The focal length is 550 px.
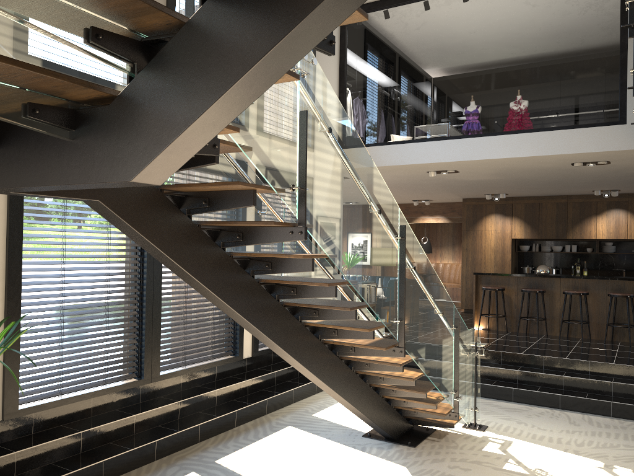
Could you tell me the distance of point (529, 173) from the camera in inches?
349

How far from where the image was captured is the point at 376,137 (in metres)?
31.1

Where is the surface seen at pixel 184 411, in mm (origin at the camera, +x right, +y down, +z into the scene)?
(-1363, 1705, 5635)

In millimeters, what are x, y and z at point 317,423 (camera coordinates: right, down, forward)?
(3, 1979, 6105)

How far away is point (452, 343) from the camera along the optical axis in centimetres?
547

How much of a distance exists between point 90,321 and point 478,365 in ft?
13.5

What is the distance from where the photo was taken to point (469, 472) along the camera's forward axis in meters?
4.83

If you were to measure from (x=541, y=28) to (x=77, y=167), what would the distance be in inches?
1203

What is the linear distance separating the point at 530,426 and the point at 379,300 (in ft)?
11.0

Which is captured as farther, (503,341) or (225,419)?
(503,341)

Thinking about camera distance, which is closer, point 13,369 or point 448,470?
point 13,369

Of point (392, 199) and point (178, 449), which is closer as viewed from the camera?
point (392, 199)

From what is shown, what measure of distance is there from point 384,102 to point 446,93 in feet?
13.1

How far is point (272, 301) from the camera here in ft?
12.1

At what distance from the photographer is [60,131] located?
1.74 m

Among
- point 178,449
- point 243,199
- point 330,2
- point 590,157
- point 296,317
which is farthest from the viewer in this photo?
point 590,157

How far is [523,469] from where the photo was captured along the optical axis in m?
4.92

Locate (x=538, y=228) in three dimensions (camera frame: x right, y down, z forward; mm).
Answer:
(4949, -383, 12276)

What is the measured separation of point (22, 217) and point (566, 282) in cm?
828

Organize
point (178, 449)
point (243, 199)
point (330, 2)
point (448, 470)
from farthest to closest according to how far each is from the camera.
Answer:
point (178, 449), point (448, 470), point (243, 199), point (330, 2)

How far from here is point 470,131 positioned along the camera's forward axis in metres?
28.1

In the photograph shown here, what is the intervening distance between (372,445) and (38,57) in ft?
14.5

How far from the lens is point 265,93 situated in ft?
9.04
